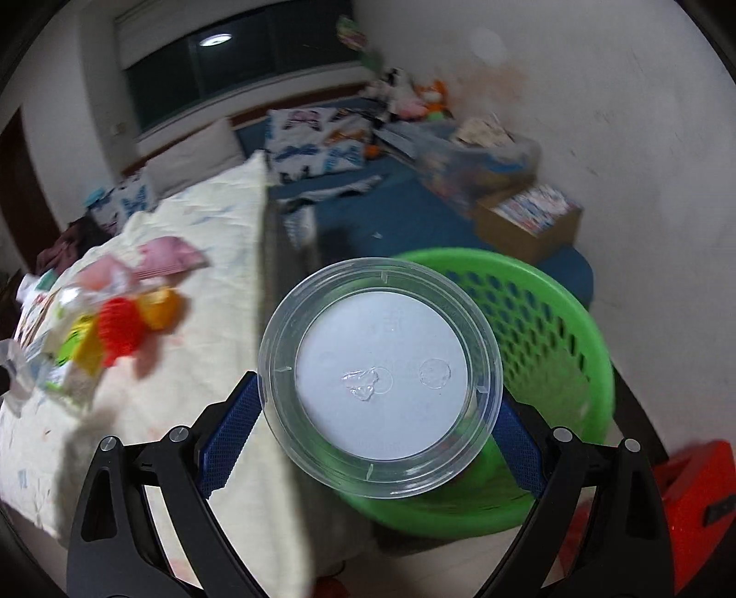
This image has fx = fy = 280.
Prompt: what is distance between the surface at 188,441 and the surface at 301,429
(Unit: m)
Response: 0.049 metres or so.

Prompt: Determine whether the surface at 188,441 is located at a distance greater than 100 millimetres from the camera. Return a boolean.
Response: false

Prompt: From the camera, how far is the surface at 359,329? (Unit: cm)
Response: Approximately 11.1 centimetres.

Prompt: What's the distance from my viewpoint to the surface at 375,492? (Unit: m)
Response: Estimated at 0.089 metres.

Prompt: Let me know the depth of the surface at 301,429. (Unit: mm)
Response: The camera is 102 millimetres from the surface at 301,429.

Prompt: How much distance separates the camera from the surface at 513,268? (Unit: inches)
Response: The camera is 10.6 inches from the surface at 513,268.

